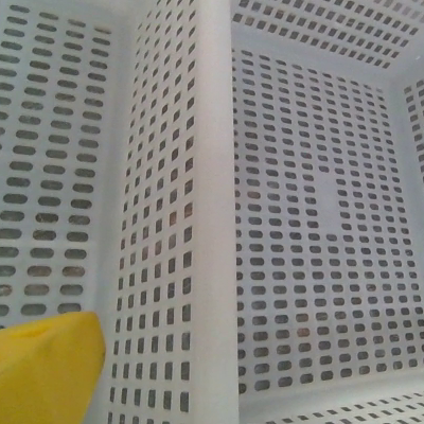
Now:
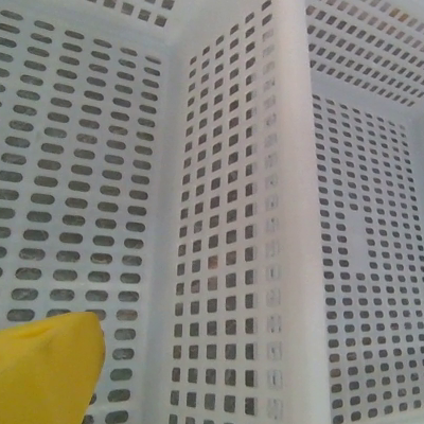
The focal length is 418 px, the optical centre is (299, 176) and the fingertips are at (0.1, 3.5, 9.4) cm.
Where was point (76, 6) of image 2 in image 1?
out of view
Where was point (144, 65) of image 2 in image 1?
[93, 35]
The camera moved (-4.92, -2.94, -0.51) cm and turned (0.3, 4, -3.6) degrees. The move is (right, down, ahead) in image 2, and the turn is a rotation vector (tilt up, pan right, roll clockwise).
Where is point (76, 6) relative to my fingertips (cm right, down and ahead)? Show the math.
Match in image 1: out of view, so can't triangulate
Estimated depth ~ 25.6 cm
Right of the camera ~ -13.8 cm
Down from the camera ~ -10.5 cm
From the fingertips = (right, down, depth) - fingertips = (-13.8, -10.5, 25.6) - (0.1, 3.5, 9.4) = (-13.9, -14.0, 16.2) cm
Would closing now pinch that exact spot? no
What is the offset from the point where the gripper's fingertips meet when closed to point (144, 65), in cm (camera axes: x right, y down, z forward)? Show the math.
Match in image 1: (93, 35)
Lens distortion: small
Corrected for the turn = (93, 35) rotated by (-0.3, -4, 3.6) degrees = (66, 18)
Parallax in x = 66 - 144 = -78 px
Pixels from centre = 66 - 299 = -233 px
Depth = (focal length * move right - pixels from centre * move ahead) / parallax = (418 * (-4.92) - (-233) * (-0.51)) / (-78) = (-2056.56 - 118.83) / (-78) = -2175.39 / (-78) = 27.9 cm
Right of the camera = (x - centre x) * depth / focal length = (144 - 299) * 27.9 / 418 = -10.3 cm
Down from the camera = (y - centre y) * depth / focal length = (65 - 176) * 27.9 / 418 = -7.4 cm
From the fingertips = (right, down, depth) - fingertips = (-10.3, -7.4, 27.9) - (0.1, 3.5, 9.4) = (-10.4, -10.9, 18.5) cm
Would closing now pinch that exact spot? no
